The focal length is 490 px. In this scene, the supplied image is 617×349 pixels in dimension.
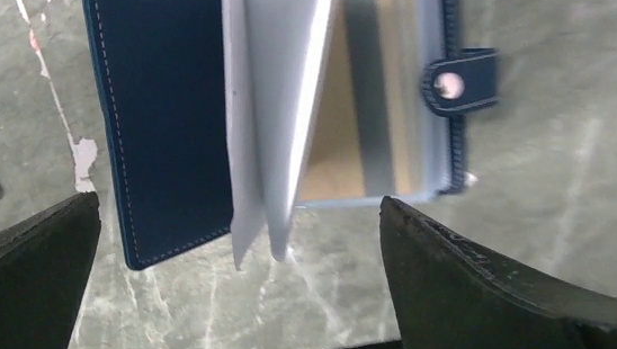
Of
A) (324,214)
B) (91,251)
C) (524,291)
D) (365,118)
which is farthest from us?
(324,214)

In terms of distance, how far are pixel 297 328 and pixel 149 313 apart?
0.253 ft

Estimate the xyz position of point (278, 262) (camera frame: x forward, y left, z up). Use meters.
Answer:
(0.238, 0.015, -0.043)

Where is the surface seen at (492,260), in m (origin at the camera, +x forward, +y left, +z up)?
(0.099, -0.035, -0.017)

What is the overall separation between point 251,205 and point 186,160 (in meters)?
0.030

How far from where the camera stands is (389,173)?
218 mm

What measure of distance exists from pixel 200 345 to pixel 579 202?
192 mm

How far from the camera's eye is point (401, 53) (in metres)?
0.197

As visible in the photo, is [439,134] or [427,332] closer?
[427,332]

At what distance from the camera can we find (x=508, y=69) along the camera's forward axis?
0.209 m

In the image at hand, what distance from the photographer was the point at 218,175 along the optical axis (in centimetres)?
18.7

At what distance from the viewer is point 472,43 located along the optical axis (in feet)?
0.677

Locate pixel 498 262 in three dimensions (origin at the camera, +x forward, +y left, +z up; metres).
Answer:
(0.099, -0.036, -0.017)

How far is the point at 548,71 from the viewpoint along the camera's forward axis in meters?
0.209

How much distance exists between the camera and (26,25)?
0.208 meters

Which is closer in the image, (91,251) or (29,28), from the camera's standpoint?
(91,251)

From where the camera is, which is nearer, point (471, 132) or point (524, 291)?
point (524, 291)

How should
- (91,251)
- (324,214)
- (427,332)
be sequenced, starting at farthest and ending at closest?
(324,214) > (91,251) > (427,332)

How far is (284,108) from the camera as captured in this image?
0.528ft

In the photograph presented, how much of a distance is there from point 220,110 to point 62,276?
0.085 meters

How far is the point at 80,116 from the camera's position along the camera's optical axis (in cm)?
21.9

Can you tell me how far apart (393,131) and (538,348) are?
146mm

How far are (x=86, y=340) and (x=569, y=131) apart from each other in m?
0.257
